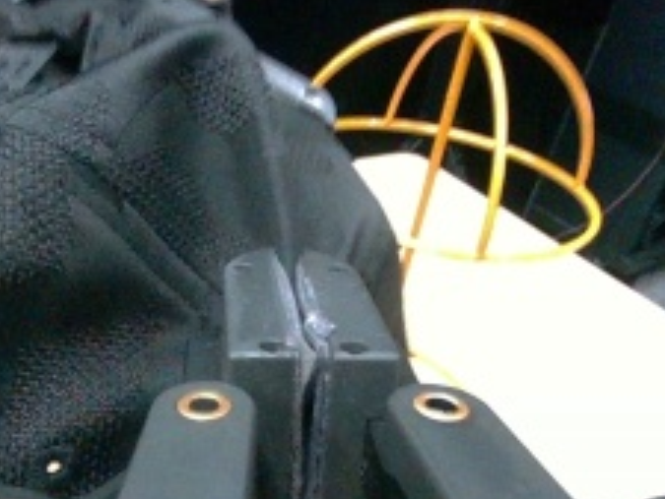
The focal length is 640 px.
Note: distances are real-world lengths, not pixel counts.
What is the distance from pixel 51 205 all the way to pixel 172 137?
30mm

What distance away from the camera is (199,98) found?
13.4cm

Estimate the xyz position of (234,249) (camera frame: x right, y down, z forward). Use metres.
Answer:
(-0.021, 0.000, 0.136)

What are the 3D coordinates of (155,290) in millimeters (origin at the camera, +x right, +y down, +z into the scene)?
(-36, 8, 126)

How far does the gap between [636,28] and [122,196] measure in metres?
1.625

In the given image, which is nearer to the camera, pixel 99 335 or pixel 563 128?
pixel 99 335

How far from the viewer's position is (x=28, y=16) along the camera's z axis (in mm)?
163

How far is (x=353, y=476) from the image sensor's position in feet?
0.280

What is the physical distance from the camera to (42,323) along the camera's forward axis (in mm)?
114

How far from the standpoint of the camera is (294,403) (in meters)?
0.082

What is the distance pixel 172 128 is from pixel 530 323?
19.54 inches

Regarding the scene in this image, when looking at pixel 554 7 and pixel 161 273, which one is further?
pixel 554 7

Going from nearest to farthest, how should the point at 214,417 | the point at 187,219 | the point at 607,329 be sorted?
the point at 214,417
the point at 187,219
the point at 607,329

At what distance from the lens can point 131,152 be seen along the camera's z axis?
12.4 cm

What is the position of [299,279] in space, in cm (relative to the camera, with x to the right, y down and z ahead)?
(-0.6, 0.5, 11.1)

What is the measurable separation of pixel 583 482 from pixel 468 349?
5.08 inches

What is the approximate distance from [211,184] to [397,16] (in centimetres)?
147.9

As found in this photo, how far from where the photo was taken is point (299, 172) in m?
0.145

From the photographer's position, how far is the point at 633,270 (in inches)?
70.26

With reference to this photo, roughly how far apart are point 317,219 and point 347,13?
138.9cm

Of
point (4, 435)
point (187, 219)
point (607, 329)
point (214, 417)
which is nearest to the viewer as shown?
point (214, 417)

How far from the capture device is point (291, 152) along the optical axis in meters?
0.145
